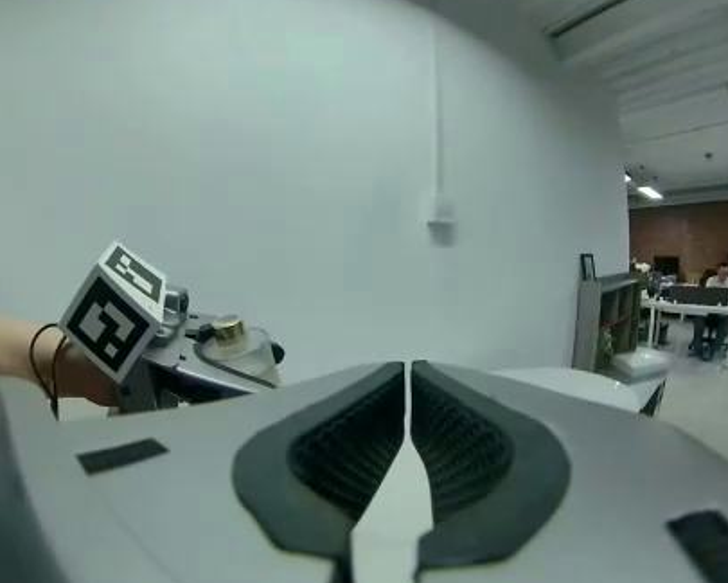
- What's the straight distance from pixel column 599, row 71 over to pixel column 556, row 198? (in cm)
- I'd say 141.8 cm.
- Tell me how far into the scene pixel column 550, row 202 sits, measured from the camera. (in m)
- 1.081 m from the camera.
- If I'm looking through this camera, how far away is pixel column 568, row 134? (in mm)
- 1098 mm or so.
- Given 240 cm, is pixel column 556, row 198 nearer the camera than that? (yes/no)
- Yes
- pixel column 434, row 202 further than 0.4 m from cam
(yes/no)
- Yes
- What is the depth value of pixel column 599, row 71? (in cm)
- 114.9 cm.
